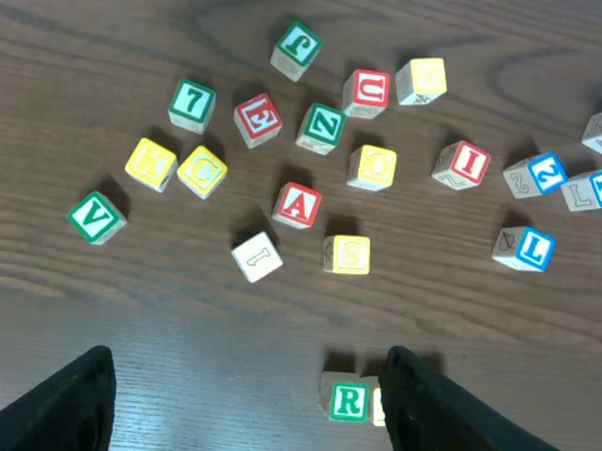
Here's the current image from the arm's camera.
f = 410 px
Compared to the green block located at 349,405, is the pale block located at 257,257 more to the left or to the right in this photo?
Options: right | left
=> left
To get to the green block located at 349,405 in this view, which way must the green cube located at 95,218 slide, left or right?
Options: right | left
=> right
Is the measured width of the pale block located at 257,257 above 50 millimetres?
Options: Yes | No
=> No
